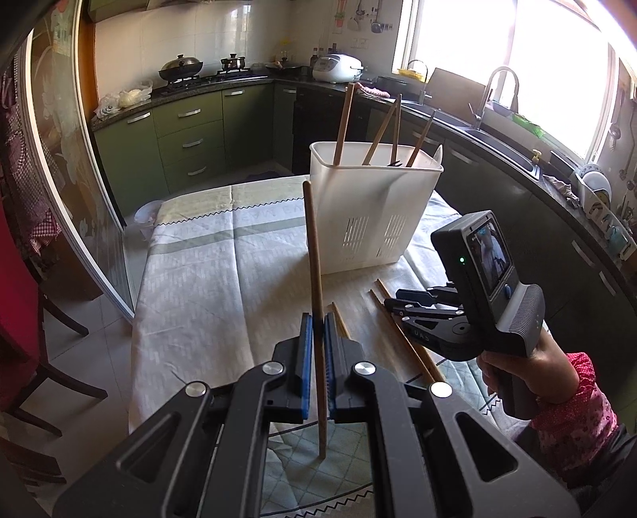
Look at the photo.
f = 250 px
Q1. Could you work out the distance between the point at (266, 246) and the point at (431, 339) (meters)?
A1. 0.254 m

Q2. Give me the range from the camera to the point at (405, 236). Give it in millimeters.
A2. 304 mm

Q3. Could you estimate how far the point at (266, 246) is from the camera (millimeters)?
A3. 351 mm

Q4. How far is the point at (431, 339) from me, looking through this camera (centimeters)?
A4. 18.0 cm

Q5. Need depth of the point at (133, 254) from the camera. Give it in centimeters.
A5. 120.4 cm

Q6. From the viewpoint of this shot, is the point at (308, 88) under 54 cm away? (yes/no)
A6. No

